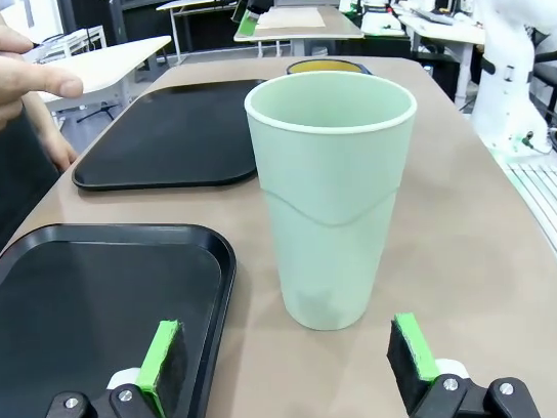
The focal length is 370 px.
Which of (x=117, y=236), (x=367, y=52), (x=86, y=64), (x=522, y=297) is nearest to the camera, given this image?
(x=522, y=297)

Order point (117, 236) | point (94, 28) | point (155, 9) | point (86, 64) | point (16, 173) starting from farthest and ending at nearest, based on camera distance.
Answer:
point (155, 9) → point (94, 28) → point (86, 64) → point (16, 173) → point (117, 236)

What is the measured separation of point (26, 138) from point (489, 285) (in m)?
0.594

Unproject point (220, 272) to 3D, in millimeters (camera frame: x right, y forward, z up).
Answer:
(-47, 297, -51)

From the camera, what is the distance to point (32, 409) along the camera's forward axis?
19.5 cm

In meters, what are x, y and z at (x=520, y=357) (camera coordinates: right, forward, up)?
(0.174, 0.210, -0.104)

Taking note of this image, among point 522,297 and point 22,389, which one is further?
point 522,297

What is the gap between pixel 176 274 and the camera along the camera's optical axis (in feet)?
0.978

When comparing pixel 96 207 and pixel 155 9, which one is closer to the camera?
pixel 96 207

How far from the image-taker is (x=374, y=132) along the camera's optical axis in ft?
0.497

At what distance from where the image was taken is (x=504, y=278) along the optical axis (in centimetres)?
27.0

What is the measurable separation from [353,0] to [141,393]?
2.713 metres

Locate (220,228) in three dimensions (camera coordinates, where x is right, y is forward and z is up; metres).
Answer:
(-0.055, 0.346, -0.019)

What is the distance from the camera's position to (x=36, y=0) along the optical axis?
3949 mm

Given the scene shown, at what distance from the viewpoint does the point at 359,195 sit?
0.569 feet

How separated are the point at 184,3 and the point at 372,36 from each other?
3296 mm

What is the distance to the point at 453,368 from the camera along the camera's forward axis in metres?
0.096

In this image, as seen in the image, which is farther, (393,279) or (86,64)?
(86,64)

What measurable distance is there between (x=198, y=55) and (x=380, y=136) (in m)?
4.691

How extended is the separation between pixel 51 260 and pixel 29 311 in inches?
2.55

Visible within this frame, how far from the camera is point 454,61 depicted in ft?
7.013

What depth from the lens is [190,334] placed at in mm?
249

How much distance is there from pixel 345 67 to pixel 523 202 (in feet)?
0.818
